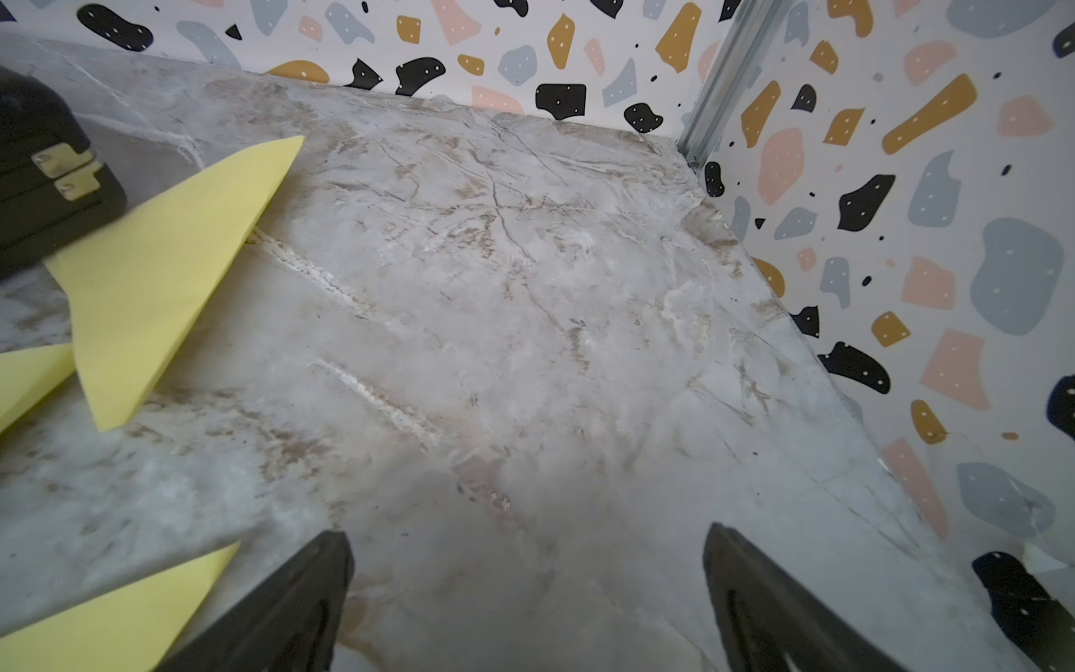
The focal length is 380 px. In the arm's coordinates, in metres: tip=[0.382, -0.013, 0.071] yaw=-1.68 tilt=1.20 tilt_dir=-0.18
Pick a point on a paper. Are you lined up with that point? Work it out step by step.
Paper: at (140, 274)
Where the gripper would land if lowered vertically: (502, 593)
Offset right in the picture ~ -0.177 m
Offset up in the picture ~ 0.105 m
Picture right, in the arm's axes = (cos(yaw), sin(yaw)) = (cos(-1.68), sin(-1.68)) = (-0.109, -0.994)
Picture up, in the arm's axes = (-sin(yaw), cos(yaw)) = (0.994, -0.109)
Move = offset right * picture right + offset up * picture up = -0.177 * (-0.109, -0.994) + 0.105 * (0.994, -0.109) = (0.124, 0.164) m
Goal = tip + move = (0.382, -0.013) + (0.124, 0.164) = (0.506, 0.151) m
Length of the move = sqrt(0.124**2 + 0.164**2) = 0.206 m
Lined up (within 0.02 m)? 0.206 >= 0.02, so no
